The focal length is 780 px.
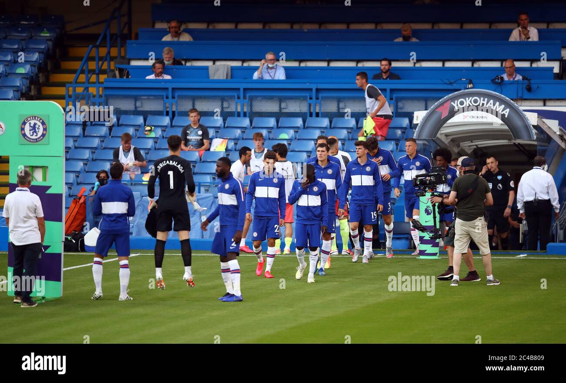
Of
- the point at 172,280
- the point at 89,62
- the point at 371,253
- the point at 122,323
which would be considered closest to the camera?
the point at 122,323

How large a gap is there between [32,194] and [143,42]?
15.4 m

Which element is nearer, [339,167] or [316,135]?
[339,167]

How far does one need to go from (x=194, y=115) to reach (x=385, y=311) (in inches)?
460

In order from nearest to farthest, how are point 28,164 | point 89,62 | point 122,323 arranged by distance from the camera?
point 122,323
point 28,164
point 89,62

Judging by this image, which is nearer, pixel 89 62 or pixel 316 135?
pixel 316 135

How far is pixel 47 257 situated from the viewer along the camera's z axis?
1166 cm

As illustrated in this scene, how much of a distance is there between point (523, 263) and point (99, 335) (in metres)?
10.1

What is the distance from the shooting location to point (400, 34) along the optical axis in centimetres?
2589

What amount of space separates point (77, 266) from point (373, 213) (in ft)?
20.2

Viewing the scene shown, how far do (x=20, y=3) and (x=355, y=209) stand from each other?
63.7ft

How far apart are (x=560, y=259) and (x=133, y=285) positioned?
30.7 ft

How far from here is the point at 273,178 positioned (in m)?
14.3

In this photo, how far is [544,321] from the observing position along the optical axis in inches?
380

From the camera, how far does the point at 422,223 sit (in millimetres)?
16891

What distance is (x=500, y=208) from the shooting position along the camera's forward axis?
19.2 meters

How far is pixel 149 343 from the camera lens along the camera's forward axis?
826 cm

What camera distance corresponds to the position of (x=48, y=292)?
38.4ft

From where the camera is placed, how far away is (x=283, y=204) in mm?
14289

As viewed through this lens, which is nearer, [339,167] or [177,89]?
[339,167]

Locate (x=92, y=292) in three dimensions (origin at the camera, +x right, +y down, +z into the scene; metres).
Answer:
(-3.01, 1.60, 12.39)

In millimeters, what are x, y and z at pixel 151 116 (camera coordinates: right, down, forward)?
(-3902, -2206, 23234)

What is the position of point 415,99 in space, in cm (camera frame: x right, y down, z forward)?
(374, -259, 2217)
